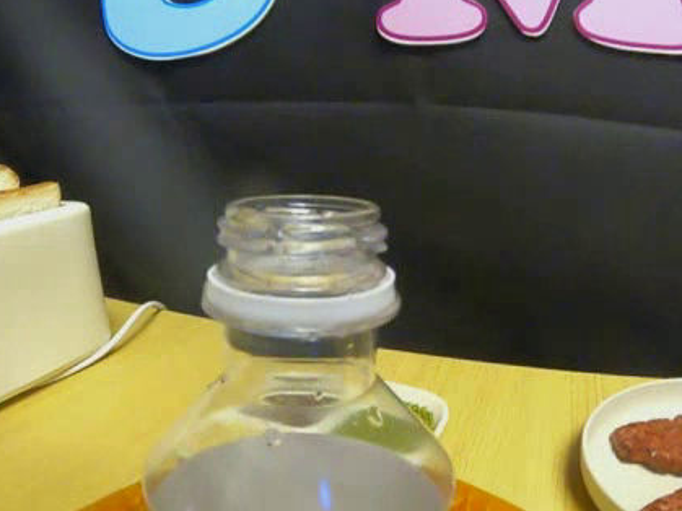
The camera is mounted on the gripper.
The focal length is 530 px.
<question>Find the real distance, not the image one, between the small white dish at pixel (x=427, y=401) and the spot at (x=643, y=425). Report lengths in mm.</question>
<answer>160 millimetres</answer>
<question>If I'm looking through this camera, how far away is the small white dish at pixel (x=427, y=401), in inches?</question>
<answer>14.7 inches</answer>
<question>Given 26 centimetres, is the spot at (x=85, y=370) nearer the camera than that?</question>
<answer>no</answer>
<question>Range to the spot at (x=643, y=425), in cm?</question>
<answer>30.3 centimetres</answer>
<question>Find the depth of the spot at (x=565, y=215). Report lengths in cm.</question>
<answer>49.3 centimetres</answer>
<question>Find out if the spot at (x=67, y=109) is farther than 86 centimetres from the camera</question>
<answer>no</answer>
